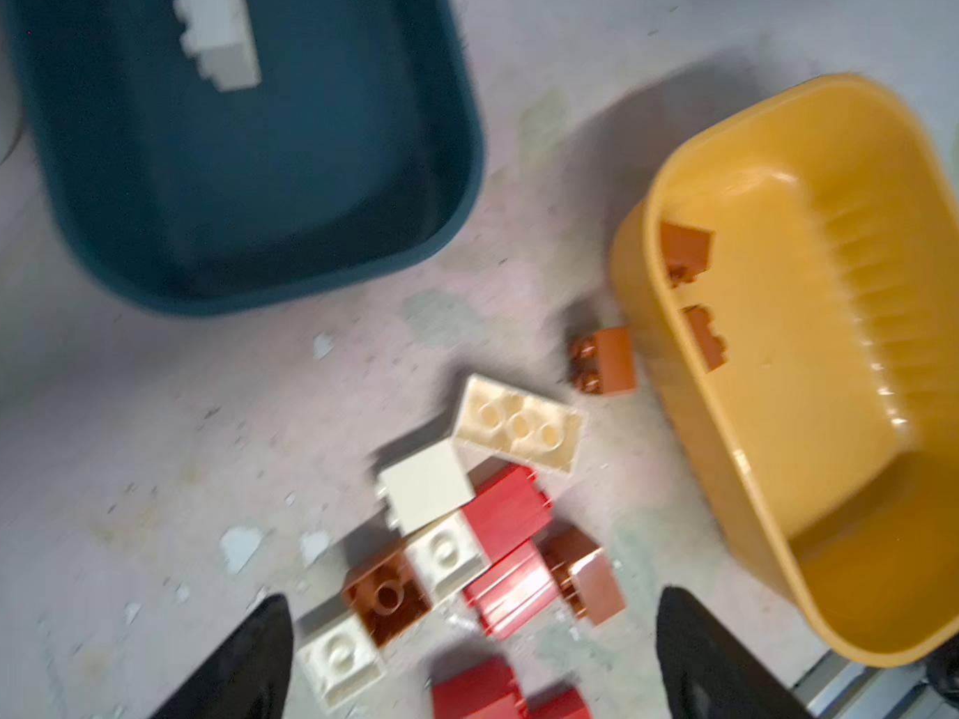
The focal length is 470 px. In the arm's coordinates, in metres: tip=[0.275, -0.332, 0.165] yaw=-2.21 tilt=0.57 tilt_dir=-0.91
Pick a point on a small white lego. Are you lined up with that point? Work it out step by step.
Small white lego: pixel (340, 660)
Going straight down, the gripper lands at: (421, 472)
Error right in the picture ≈ -0.038 m
Error up in the picture ≈ -0.088 m
Picture right, in the arm's axes = (cos(yaw), sin(yaw)) = (cos(-2.21), sin(-2.21)) = (-0.597, -0.803)
Picture up, in the arm's axes = (-sin(yaw), cos(yaw)) = (0.803, -0.597)
Move = error right × picture right + error up × picture up = -0.038 × (-0.597, -0.803) + (-0.088) × (0.803, -0.597) = (-0.048, 0.083) m
New position = tip + move = (0.275, -0.332) + (-0.048, 0.083) = (0.227, -0.249) m
Length of the move = √((-0.048)² + 0.083²) = 0.096 m
Lined up (within 0.02 m)? 0.096 ≥ 0.02, so no
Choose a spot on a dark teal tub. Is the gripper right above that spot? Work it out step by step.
Dark teal tub: pixel (284, 189)
Going straight down, the gripper lands at: (421, 472)
Error right in the picture ≈ -0.070 m
Error up in the picture ≈ 0.133 m
Picture right, in the arm's axes = (cos(yaw), sin(yaw)) = (cos(-2.21), sin(-2.21)) = (-0.597, -0.803)
Picture up, in the arm's axes = (-sin(yaw), cos(yaw)) = (0.803, -0.597)
Move = error right × picture right + error up × picture up = -0.070 × (-0.597, -0.803) + 0.133 × (0.803, -0.597) = (0.149, -0.023) m
New position = tip + move = (0.275, -0.332) + (0.149, -0.023) = (0.424, -0.355) m
Length of the move = √(0.149² + (-0.023)²) = 0.151 m
Lined up (within 0.02 m)? 0.151 ≥ 0.02, so no
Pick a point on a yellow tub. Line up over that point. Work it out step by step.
Yellow tub: pixel (870, 430)
Going straight down, the gripper lands at: (421, 472)
Error right in the picture ≈ 0.278 m
Error up in the picture ≈ 0.013 m
Picture right, in the arm's axes = (cos(yaw), sin(yaw)) = (cos(-2.21), sin(-2.21)) = (-0.597, -0.803)
Picture up, in the arm's axes = (-sin(yaw), cos(yaw)) = (0.803, -0.597)
Move = error right × picture right + error up × picture up = 0.278 × (-0.597, -0.803) + 0.013 × (0.803, -0.597) = (-0.156, -0.231) m
New position = tip + move = (0.275, -0.332) + (-0.156, -0.231) = (0.119, -0.563) m
Length of the move = √((-0.156)² + (-0.231)²) = 0.279 m
Lined up to begin with (within 0.02 m)? 0.279 ≥ 0.02, so no
